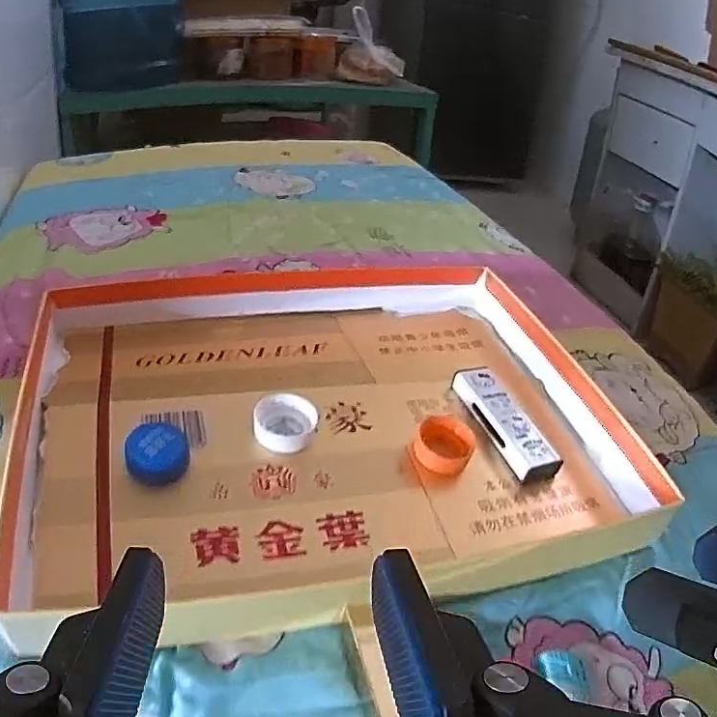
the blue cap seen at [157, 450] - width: 1.2 inches.
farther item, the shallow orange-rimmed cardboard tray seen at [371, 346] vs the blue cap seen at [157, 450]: The shallow orange-rimmed cardboard tray.
